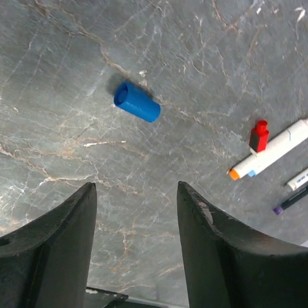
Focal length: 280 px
how much to nudge the hand left or right for the red cap near (259,136)
(Unit: centimeters) Format: JSON Count right as positive.
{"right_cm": 11.6}

Teleop check — nudging the hand 10 cm forward, would it still be short of the blue cap near (137,103)? Format: JSON
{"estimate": false}

How far forward of the tool tip is the red cap near (259,136), along the tool axis? (Unit: centimeters) Format: JSON
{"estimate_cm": 9.7}

